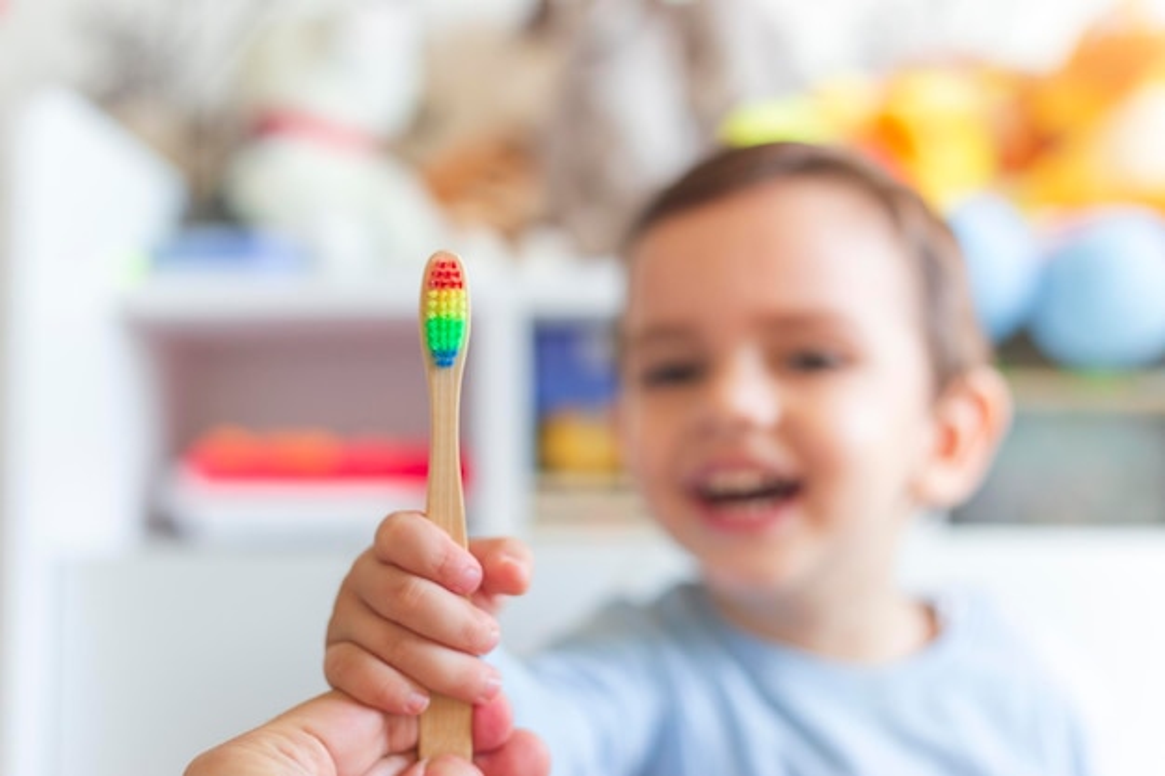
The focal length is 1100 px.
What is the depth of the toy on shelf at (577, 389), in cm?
97.4
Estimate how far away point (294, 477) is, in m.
0.914
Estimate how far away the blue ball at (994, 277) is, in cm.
85.5
